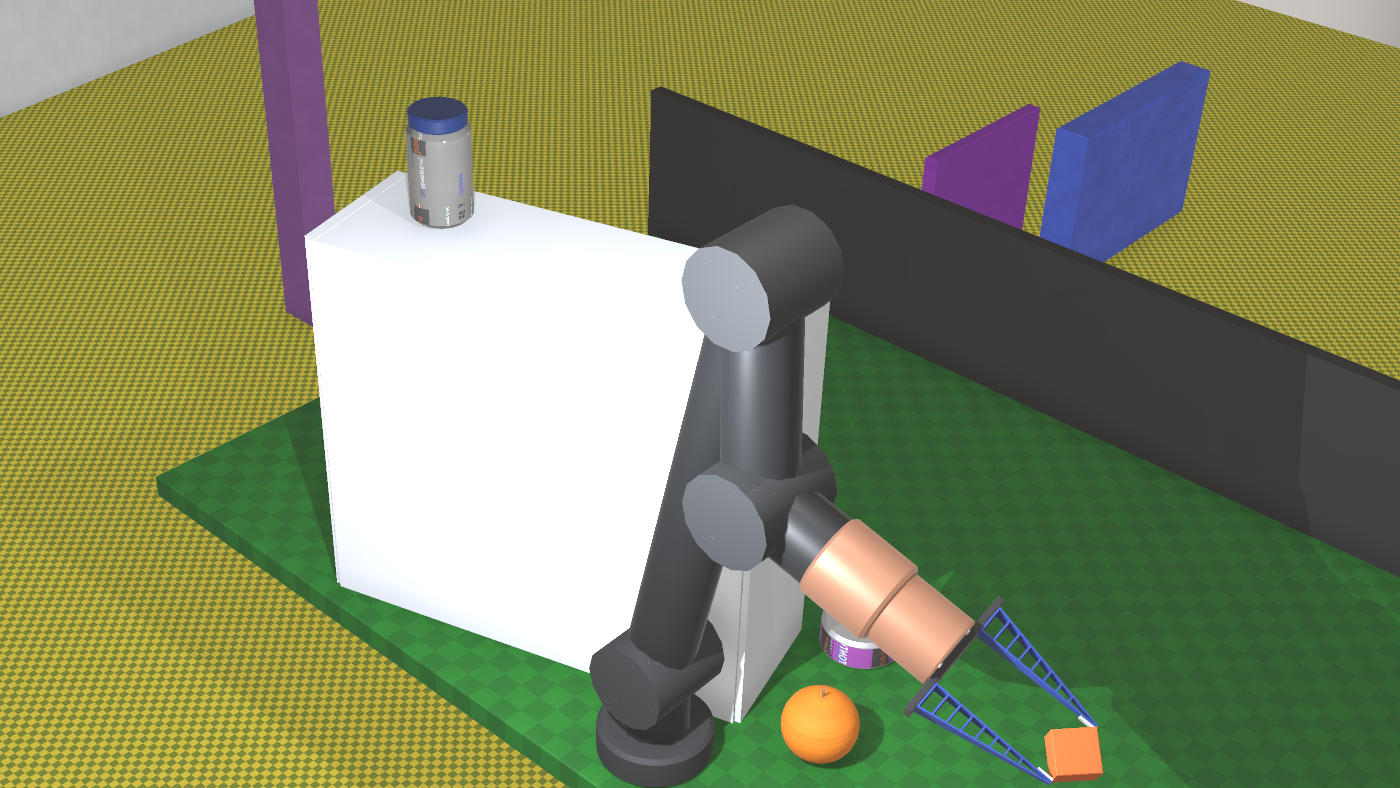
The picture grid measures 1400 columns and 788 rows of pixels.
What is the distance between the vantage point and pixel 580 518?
67.44 inches

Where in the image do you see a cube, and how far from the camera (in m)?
(1073, 754), 1.353 m

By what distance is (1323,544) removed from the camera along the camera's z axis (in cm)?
203.7

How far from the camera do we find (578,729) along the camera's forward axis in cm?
174.5

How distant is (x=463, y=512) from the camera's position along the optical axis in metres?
1.778

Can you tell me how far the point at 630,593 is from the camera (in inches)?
68.24

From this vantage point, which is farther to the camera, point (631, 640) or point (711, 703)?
point (711, 703)

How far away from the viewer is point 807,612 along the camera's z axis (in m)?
1.905

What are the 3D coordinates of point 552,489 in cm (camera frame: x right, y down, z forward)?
(-14.0, 9.0, 171.0)

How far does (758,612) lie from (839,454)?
0.468m

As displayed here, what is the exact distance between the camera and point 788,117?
509.4 cm

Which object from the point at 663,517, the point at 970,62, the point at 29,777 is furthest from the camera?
the point at 970,62

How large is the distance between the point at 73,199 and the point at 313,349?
0.986m

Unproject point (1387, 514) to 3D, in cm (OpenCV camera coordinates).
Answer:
(75.0, 13.2, 197.1)

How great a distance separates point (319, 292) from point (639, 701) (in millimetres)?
491

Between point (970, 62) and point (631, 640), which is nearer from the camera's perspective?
point (631, 640)

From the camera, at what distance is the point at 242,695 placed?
304.6cm

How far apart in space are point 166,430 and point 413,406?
2.121m
